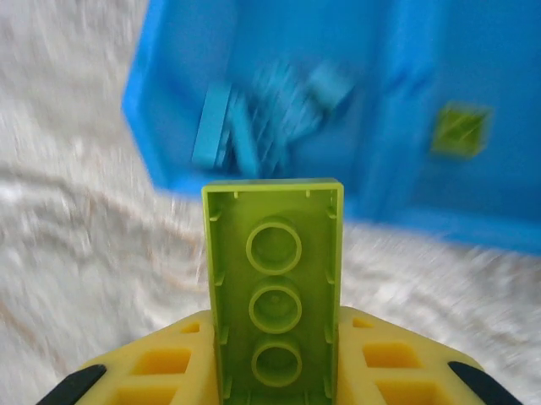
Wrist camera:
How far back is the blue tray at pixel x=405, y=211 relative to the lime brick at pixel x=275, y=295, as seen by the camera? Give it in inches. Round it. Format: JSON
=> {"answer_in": 5}
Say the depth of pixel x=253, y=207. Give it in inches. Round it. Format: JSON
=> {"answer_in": 3}
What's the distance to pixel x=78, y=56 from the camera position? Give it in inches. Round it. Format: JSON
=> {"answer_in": 13}
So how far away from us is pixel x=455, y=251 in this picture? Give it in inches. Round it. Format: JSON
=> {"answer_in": 10}
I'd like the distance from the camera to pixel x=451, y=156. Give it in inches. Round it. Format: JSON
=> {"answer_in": 10}
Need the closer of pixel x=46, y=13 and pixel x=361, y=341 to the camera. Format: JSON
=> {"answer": "pixel x=361, y=341"}
